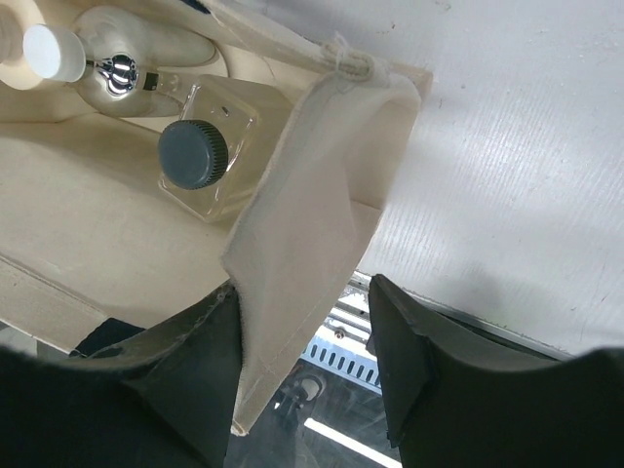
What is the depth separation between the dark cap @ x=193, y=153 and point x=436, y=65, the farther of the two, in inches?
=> 4.4 in.
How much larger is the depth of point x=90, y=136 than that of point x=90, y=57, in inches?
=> 3.8 in.
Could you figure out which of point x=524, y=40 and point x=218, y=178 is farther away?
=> Point x=524, y=40.
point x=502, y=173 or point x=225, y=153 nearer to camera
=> Point x=225, y=153.
